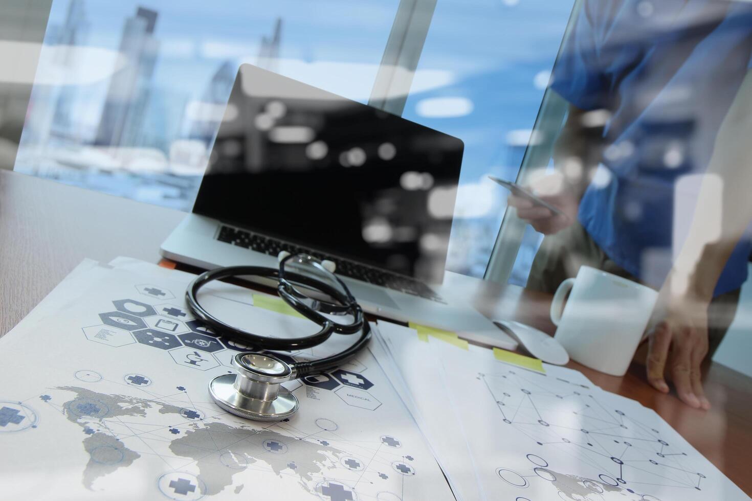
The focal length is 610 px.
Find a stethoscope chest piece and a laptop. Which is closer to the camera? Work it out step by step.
Stethoscope chest piece: at (256, 388), depth: about 30.0 cm
Laptop: at (332, 199), depth: about 63.9 cm
Comparison: 30.0 < 63.9
Closer to the camera: stethoscope chest piece
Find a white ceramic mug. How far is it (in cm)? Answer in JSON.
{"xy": [601, 318], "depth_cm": 53.7}
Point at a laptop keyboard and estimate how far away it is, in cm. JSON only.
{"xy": [340, 263], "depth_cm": 59.9}
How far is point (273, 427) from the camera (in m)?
0.292
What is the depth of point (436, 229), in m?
0.700
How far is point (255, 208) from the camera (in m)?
0.598
